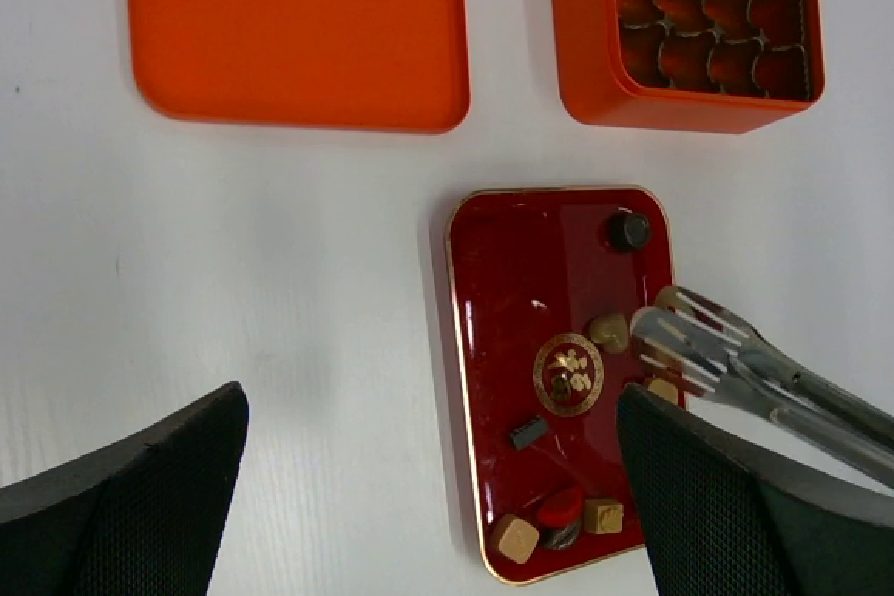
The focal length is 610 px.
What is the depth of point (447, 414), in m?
0.37
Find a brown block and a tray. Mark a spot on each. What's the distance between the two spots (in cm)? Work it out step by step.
Brown block: at (602, 511), depth ≈ 39.2 cm
Tray: at (538, 272), depth ≈ 39.2 cm
Gap in the image plane ≈ 16.1 cm
Depth gap = 39.2 - 39.2 = 0.0 cm
Straight-line distance = √(gap in the image plane² + depth gap²) = √(16.1² + 0.0²) = 16.1 cm
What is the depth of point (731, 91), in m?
0.41
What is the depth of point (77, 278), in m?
0.29
